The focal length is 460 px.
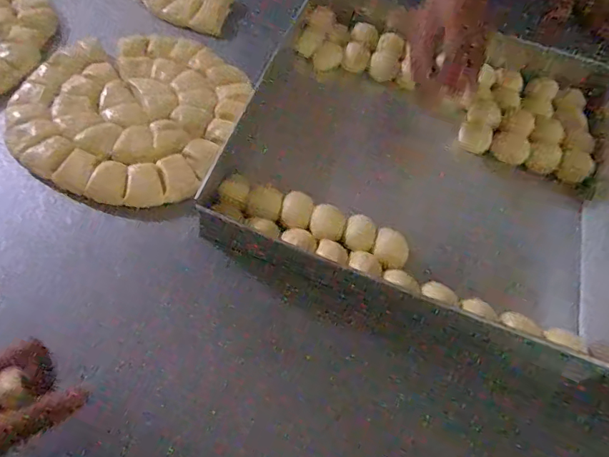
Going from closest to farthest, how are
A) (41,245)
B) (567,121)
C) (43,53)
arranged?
(41,245)
(43,53)
(567,121)

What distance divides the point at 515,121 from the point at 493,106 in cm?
3.4

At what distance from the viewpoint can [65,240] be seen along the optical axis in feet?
1.487

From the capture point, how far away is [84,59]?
553mm

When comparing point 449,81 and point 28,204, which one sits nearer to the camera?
point 28,204

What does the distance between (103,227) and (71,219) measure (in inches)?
1.34

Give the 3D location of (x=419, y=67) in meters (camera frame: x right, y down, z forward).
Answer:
(0.154, -0.219, 0.646)

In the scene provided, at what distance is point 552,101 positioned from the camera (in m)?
0.654

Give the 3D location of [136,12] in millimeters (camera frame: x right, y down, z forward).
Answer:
(-240, -309, 632)

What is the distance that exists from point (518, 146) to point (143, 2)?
21.89 inches

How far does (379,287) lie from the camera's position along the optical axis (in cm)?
46.9

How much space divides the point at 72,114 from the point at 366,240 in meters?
0.368

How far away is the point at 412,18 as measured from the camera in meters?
0.660

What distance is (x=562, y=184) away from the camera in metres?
0.595

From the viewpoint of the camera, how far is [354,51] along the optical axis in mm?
649

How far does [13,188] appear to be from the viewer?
46.8 centimetres

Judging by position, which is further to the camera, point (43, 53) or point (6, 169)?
point (43, 53)

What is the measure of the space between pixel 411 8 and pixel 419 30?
0.111 feet

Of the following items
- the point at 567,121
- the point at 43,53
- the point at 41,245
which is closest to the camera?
the point at 41,245

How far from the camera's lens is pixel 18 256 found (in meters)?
0.433

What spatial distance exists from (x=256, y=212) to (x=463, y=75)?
1.178 ft

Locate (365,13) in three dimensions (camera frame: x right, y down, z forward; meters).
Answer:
(0.083, -0.302, 0.658)

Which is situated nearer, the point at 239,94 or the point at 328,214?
the point at 328,214
